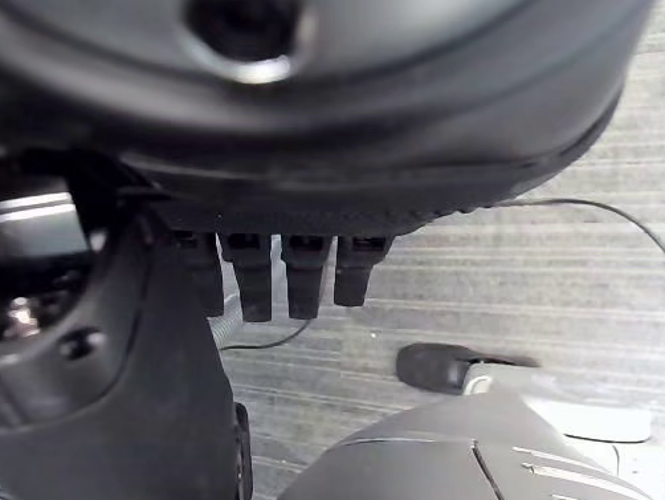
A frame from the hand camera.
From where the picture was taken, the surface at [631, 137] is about 22.3 in away.
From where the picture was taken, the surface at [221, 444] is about 2.9 in away.
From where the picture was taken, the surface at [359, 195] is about 2.4 in away.
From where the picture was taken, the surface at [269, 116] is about 1.9 in away.
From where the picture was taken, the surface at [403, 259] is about 24.1 in away.
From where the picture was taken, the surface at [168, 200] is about 2.6 in away.
